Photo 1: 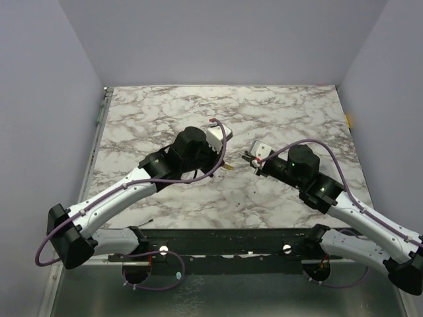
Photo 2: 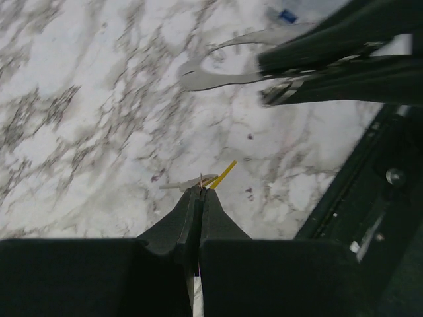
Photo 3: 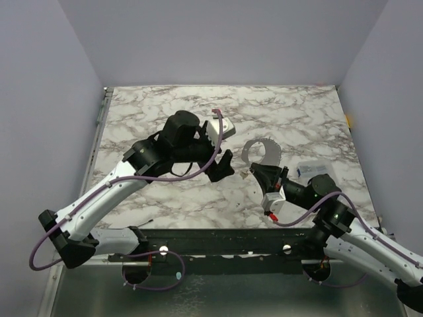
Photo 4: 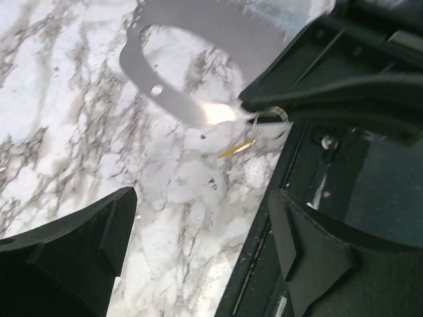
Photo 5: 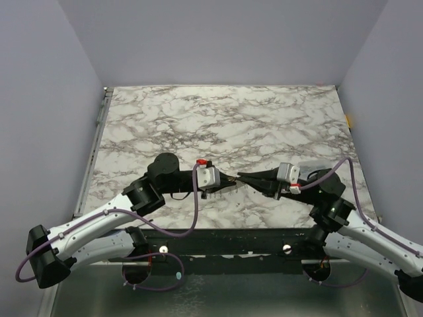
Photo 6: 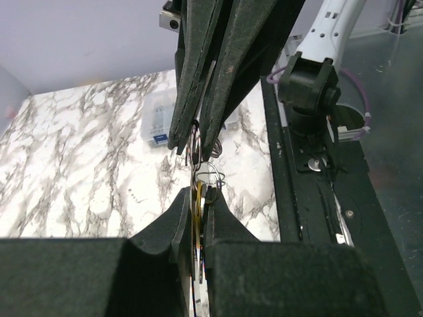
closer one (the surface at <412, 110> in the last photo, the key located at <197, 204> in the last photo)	the key located at <197, 204> in the last photo
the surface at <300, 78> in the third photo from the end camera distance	7 inches
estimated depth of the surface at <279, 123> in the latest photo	21 inches
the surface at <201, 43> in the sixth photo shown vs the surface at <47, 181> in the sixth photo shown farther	the surface at <47, 181> in the sixth photo shown
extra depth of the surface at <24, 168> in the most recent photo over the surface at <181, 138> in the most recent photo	19 inches
